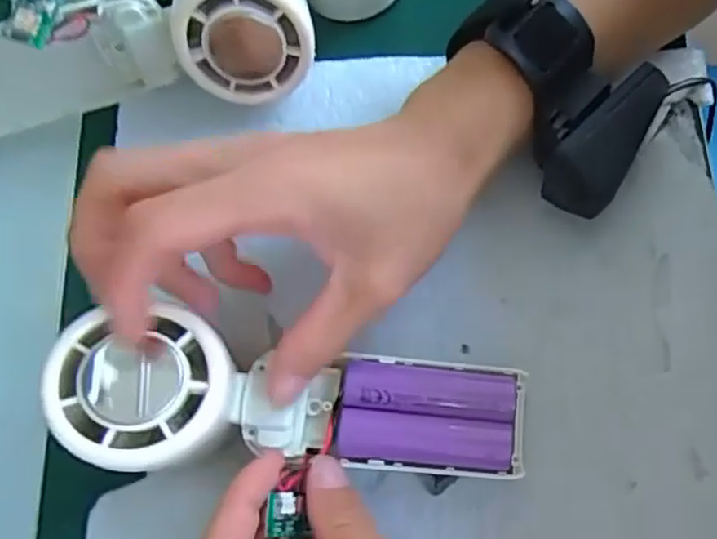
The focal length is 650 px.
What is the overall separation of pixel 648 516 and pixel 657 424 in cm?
3.7

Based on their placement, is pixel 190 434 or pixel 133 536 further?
pixel 133 536

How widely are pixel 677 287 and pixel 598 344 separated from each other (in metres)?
0.044

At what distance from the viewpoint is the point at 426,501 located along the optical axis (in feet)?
0.826

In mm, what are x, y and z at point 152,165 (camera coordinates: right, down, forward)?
(-62, -32, 223)

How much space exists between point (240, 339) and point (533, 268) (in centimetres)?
12.9

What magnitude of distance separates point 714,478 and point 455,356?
0.384 feet

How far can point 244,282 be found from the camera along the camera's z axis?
26.7cm

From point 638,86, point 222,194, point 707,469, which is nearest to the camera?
point 222,194

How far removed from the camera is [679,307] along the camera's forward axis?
25.9 cm

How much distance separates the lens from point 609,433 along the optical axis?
25.0 cm

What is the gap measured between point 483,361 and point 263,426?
9.2 cm

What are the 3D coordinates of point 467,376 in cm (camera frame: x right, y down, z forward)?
(4.4, 4.2, 24.9)

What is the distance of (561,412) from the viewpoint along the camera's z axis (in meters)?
0.257

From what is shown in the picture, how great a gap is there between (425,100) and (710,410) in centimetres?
17.4

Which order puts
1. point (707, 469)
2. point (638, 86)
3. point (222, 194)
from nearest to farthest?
point (222, 194) → point (707, 469) → point (638, 86)

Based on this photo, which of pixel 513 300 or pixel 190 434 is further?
pixel 513 300

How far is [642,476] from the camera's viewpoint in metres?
0.241

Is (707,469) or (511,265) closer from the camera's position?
(707,469)

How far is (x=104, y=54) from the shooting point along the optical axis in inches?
12.62

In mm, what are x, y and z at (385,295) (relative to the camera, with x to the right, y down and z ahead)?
(11, 9, 229)

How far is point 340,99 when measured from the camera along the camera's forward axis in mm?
316

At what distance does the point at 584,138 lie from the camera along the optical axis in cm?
25.5
